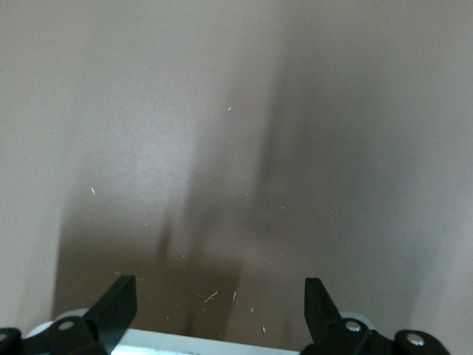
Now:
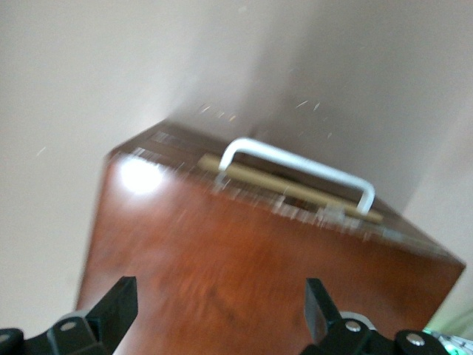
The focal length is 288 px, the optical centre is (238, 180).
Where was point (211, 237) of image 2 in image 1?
out of view
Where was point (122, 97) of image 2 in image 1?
out of view
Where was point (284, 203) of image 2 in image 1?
out of view
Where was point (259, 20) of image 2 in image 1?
[129, 197]
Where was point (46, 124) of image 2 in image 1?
out of view
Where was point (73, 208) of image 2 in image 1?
out of view
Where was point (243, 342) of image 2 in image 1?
out of view
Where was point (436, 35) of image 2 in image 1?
[391, 173]
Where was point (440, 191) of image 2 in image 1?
out of view
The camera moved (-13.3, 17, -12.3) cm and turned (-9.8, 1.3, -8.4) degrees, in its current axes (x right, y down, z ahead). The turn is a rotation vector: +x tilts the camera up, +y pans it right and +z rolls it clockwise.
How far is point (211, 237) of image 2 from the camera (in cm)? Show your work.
Match in image 1: out of view, so can't triangulate
Estimated depth ~ 24.5 cm
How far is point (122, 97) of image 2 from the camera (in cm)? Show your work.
Match in image 1: out of view, so can't triangulate
Estimated depth ~ 40.2 cm
